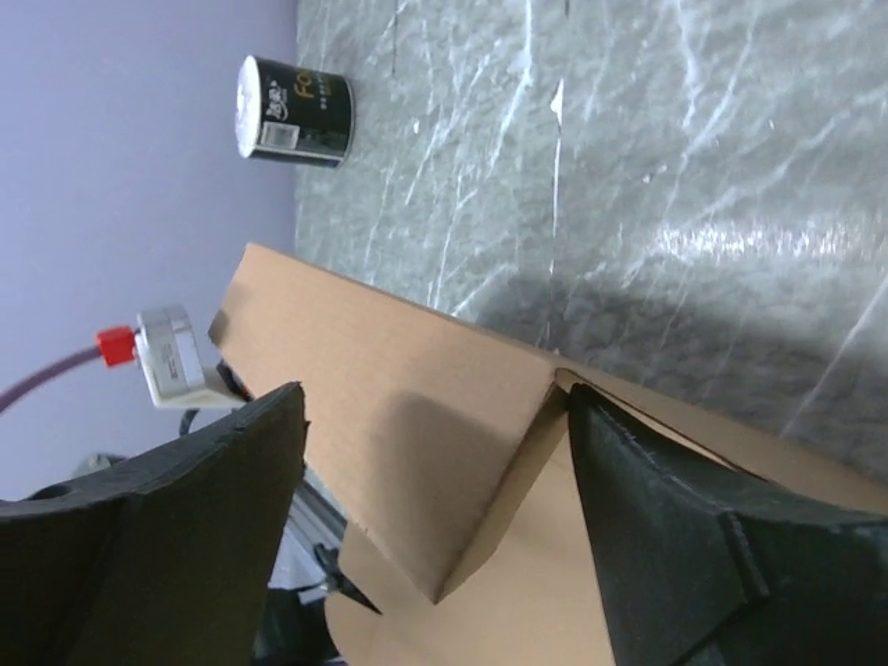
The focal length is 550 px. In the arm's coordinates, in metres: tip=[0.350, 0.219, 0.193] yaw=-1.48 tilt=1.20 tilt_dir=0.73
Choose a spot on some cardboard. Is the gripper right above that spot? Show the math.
Cardboard: at (436, 415)
Spot straight below the gripper: (434, 398)
Gap right in the picture ≈ 0.006 m
Gap up in the picture ≈ -0.004 m
Picture right, in the arm's axes = (cos(yaw), sin(yaw)) = (cos(-1.48), sin(-1.48)) = (0.091, -0.996)
Picture up, in the arm's axes = (-sin(yaw), cos(yaw)) = (0.996, 0.091)
Move = gap right · picture right + gap up · picture up = 0.006 · (0.091, -0.996) + (-0.004) · (0.996, 0.091) = (-0.003, -0.006) m
Goal = tip + move = (0.350, 0.219) + (-0.003, -0.006) = (0.347, 0.213) m
Distance to move = √((-0.003)² + (-0.006)²) = 0.007 m
Lined up (within 0.02 m)? 0.007 < 0.02, so yes
